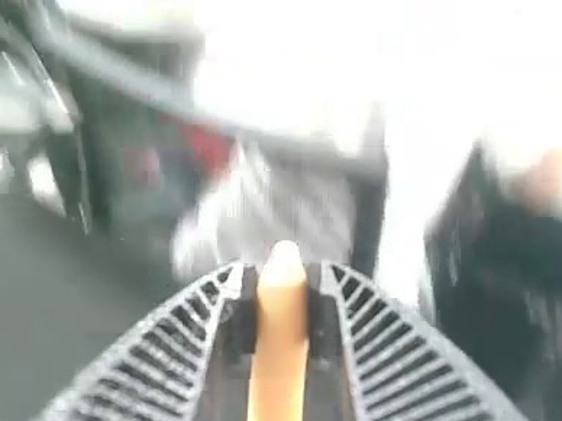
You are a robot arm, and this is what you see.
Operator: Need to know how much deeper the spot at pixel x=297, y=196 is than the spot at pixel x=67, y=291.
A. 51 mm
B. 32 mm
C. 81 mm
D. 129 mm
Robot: D
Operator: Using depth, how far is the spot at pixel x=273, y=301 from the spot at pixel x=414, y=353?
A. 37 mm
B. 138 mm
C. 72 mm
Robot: A
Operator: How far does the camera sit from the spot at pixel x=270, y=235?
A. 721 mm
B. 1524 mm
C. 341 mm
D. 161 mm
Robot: A
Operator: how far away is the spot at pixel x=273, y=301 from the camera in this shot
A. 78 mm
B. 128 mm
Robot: B
